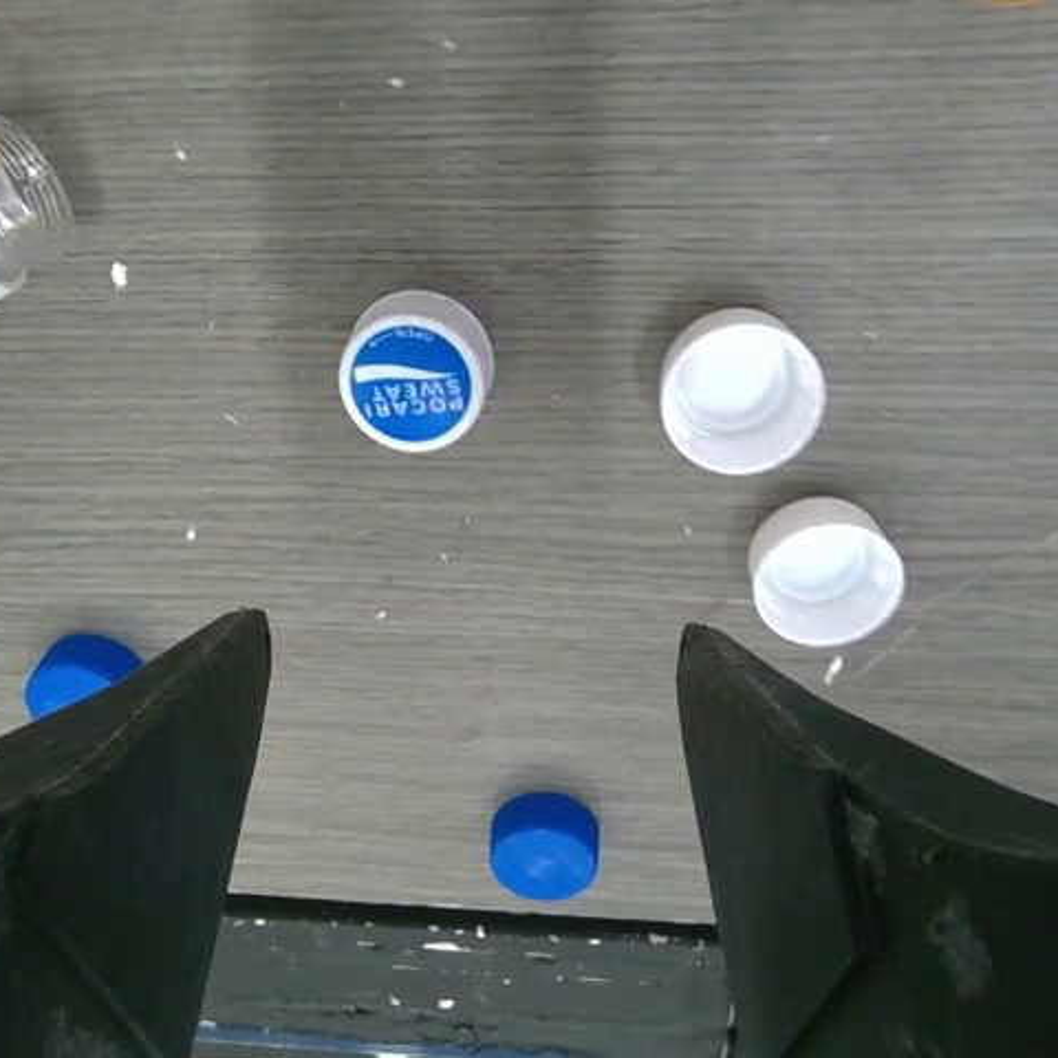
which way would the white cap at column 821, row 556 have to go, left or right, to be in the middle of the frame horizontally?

left

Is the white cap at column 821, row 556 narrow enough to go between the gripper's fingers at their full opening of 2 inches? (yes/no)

Yes

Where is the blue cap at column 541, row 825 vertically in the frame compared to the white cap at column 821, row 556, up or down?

down

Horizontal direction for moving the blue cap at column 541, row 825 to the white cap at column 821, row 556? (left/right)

right

